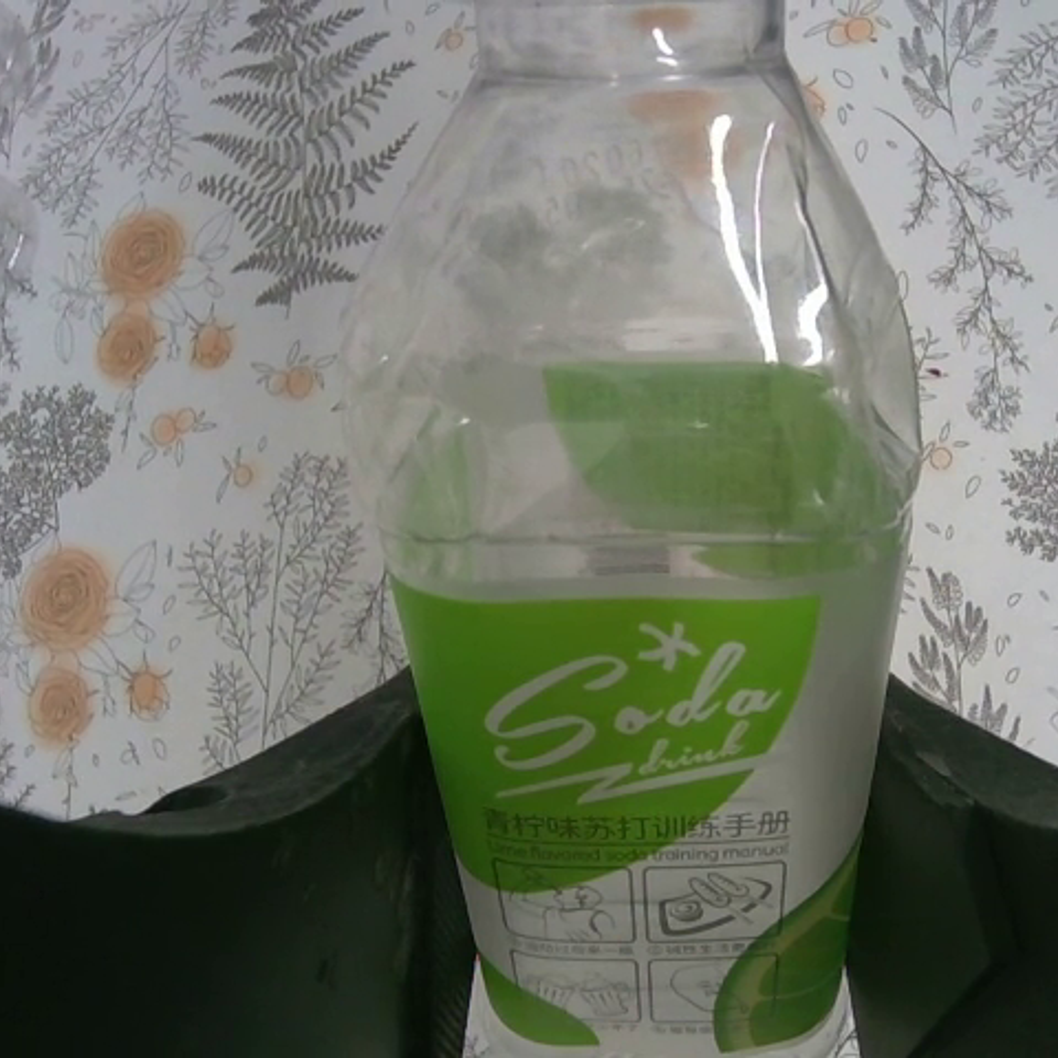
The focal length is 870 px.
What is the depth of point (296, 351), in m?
0.344
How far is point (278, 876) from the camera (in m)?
0.064
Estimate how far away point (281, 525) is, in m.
0.333
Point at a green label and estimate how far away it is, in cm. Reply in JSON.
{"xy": [585, 717], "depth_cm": 8.2}
